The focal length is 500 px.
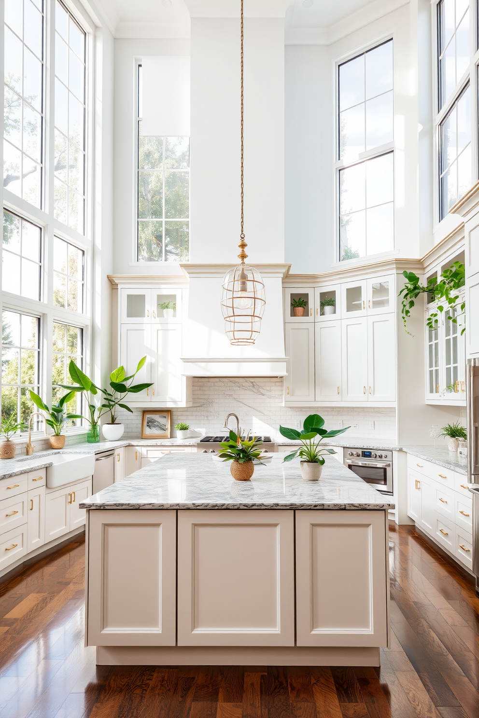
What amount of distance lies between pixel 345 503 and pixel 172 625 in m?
1.08

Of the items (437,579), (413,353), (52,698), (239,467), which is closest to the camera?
(52,698)

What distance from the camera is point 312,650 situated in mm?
2607

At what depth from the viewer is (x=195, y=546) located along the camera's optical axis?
2605 millimetres

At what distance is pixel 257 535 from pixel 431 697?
1.07 m

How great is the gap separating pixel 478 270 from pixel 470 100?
7.24 feet

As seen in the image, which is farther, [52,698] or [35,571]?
[35,571]

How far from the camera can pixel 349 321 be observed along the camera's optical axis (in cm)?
623

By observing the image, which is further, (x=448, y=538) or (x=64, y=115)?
(x=64, y=115)

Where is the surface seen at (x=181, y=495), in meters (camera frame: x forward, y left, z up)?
(2.69, 0.31, -0.73)

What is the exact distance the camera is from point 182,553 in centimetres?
259

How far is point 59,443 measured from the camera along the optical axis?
5.35 m

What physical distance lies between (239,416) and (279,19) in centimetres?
520

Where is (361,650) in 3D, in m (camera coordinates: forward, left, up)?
(2.60, -0.63, -1.50)

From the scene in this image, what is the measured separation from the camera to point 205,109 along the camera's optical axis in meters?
6.49

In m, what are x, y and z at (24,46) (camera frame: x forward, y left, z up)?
(5.11, 2.18, 3.17)

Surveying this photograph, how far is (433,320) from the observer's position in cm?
544

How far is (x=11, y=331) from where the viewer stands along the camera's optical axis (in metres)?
4.93

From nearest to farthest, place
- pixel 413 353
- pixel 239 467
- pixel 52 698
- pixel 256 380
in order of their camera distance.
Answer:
1. pixel 52 698
2. pixel 239 467
3. pixel 413 353
4. pixel 256 380

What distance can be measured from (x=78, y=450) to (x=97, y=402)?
1233 millimetres

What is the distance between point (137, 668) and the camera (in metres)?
2.63

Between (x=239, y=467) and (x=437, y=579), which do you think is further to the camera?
(x=437, y=579)

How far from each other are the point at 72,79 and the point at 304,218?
3406 millimetres
